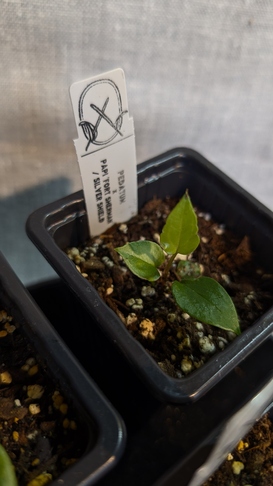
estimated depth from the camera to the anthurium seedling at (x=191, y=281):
18 centimetres.
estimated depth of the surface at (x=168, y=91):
23 centimetres.
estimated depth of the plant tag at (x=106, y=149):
19 centimetres.
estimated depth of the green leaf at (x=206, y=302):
17 centimetres.
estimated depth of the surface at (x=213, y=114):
25 centimetres.
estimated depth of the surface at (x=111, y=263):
20 centimetres.
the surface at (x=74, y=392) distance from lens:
15 centimetres.
